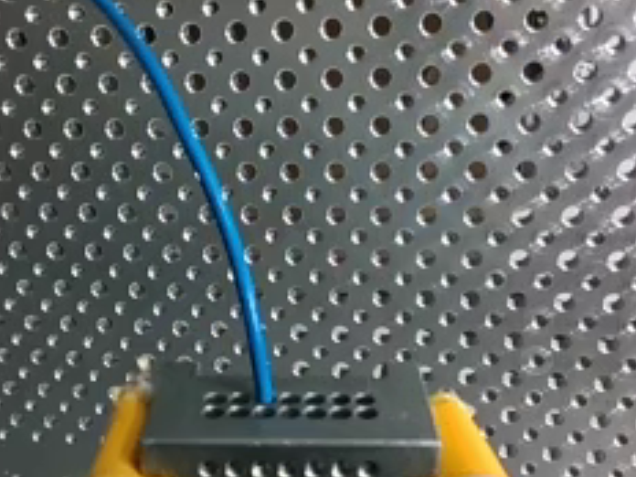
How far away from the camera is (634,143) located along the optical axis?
34.3 centimetres

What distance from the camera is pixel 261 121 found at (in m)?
0.363

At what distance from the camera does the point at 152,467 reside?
110 millimetres

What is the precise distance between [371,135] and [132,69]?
4.25 inches

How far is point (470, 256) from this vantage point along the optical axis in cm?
37.4

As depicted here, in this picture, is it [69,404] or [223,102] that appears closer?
[223,102]

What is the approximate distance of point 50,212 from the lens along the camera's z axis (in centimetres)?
39.8

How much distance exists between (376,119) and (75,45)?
135 mm

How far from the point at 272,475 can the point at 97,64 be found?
0.292 m

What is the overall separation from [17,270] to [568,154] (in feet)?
0.869

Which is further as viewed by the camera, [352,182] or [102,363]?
[102,363]

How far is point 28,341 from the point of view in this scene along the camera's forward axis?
42.2 cm

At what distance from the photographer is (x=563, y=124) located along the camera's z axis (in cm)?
34.4

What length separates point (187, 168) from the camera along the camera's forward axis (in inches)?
14.79

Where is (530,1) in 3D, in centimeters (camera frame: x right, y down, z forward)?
(8.2, -9.1, 33.1)

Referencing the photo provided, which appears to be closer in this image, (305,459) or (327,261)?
(305,459)

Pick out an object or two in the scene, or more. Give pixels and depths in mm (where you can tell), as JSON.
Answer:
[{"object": "grey connector block", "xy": [286, 426], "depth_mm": 111}, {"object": "cable", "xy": [204, 176]}]

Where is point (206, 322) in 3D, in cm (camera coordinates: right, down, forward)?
(-5.5, 4.1, 40.2)
